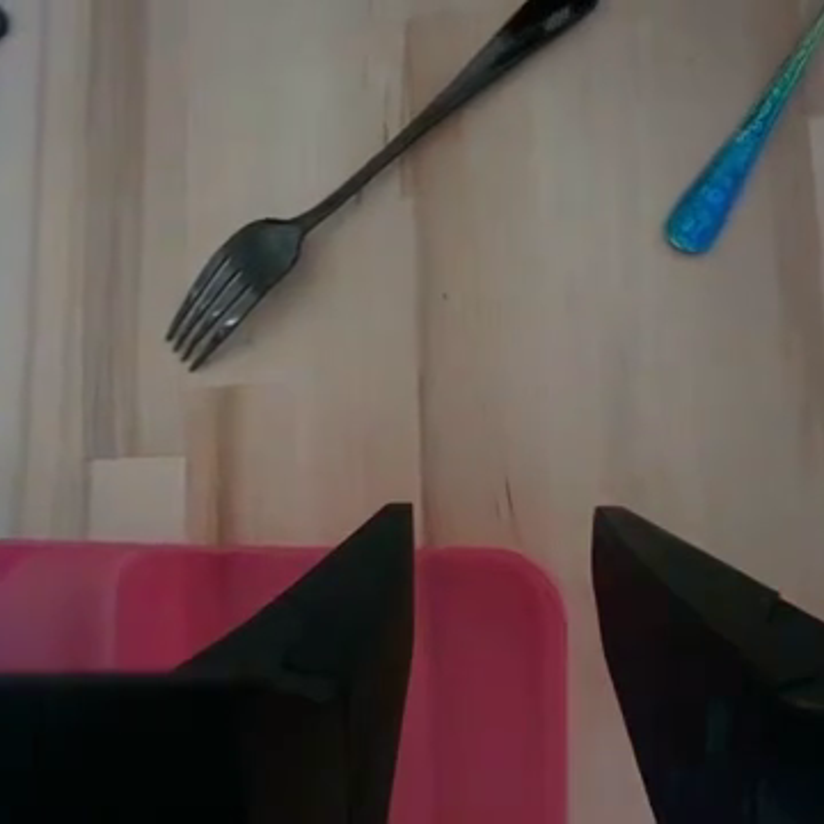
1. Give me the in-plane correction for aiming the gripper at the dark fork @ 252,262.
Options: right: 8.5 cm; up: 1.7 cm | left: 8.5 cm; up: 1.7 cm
left: 8.5 cm; up: 1.7 cm
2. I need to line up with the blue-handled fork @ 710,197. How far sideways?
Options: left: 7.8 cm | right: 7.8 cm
right: 7.8 cm
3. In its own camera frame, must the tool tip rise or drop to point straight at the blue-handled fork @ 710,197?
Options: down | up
up
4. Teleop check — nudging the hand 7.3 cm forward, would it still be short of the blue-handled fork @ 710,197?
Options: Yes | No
Yes
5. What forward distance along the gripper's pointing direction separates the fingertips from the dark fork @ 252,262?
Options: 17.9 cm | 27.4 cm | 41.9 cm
17.9 cm
